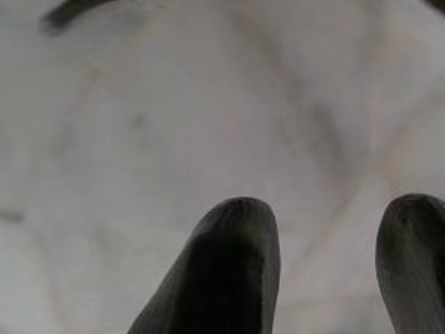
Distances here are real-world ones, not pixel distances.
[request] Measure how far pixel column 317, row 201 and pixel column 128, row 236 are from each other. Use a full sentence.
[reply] Measured in 3D, the distance from pixel column 317, row 201 to pixel column 128, row 236 is 21.4 centimetres.
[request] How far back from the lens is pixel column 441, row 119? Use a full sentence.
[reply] In this image, the depth of pixel column 441, row 119 is roughly 65.7 centimetres.
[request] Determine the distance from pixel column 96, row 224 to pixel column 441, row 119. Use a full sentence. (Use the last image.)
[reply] The estimated distance from pixel column 441, row 119 to pixel column 96, row 224 is 40.4 centimetres.
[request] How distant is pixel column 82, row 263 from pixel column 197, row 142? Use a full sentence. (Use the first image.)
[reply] Measured in 3D, the distance from pixel column 197, row 142 to pixel column 82, row 263 is 18.5 centimetres.
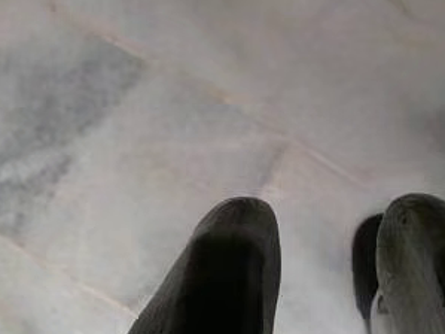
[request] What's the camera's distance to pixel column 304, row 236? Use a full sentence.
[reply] The distance from the camera to pixel column 304, row 236 is 65.1 centimetres.
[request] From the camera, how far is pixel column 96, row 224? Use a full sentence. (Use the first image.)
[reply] The camera sees pixel column 96, row 224 at a depth of 69.7 centimetres.
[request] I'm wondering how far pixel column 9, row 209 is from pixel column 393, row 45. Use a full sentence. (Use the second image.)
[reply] A string stretched from pixel column 393, row 45 to pixel column 9, row 209 would measure 46.7 centimetres.
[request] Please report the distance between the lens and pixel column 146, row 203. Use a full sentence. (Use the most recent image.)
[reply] Pixel column 146, row 203 lies at roughly 68.4 centimetres from the camera.
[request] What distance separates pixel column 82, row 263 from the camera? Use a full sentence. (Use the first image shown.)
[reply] Pixel column 82, row 263 is at a depth of 69.3 centimetres.
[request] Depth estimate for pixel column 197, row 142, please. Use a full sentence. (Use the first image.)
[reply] Seen from the camera, pixel column 197, row 142 lies at a depth of 69.2 centimetres.
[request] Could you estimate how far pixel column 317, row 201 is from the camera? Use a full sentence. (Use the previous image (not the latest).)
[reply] The depth of pixel column 317, row 201 is 66.5 centimetres.
